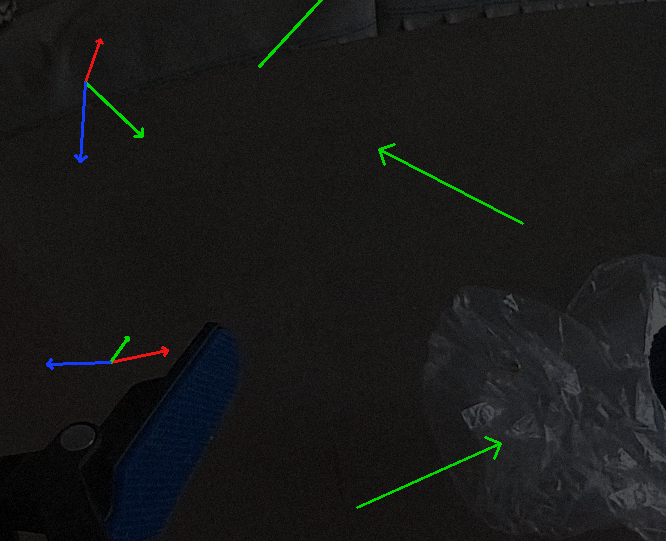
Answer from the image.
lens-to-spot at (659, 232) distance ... 244 millimetres
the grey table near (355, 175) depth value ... 331 millimetres
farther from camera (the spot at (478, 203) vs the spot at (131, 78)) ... The spot at (131, 78)
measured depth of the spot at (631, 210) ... 259 millimetres
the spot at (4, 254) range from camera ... 348 millimetres
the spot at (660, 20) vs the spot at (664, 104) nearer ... The spot at (664, 104)
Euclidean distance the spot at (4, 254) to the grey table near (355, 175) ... 281 millimetres
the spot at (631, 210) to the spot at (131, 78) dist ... 1006 millimetres
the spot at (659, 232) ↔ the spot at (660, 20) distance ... 368 millimetres
